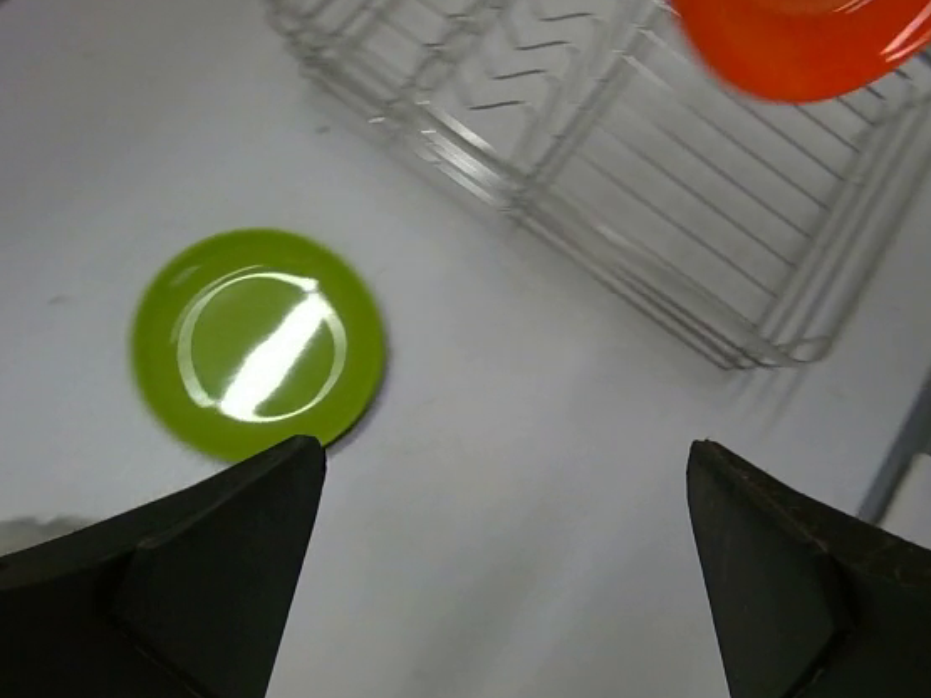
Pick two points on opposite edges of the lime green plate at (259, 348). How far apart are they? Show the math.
True span ~ 15.0 cm
Edge pixels: (133, 363), (379, 320)
Span in pixels = sqrt((379 - 133)**2 + (363 - 320)**2) = 250 px
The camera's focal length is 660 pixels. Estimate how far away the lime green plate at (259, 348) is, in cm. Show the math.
Depth = focal length * true span / span in pixels = 660 * 15.0 / 250 = 39.6 cm
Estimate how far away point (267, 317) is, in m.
0.427
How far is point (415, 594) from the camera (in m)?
0.420
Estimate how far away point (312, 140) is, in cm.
46.3
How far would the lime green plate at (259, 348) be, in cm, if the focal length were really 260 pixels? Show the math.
Depth = focal length * true span / span in pixels = 260 * 15.0 / 250 = 15.6 cm
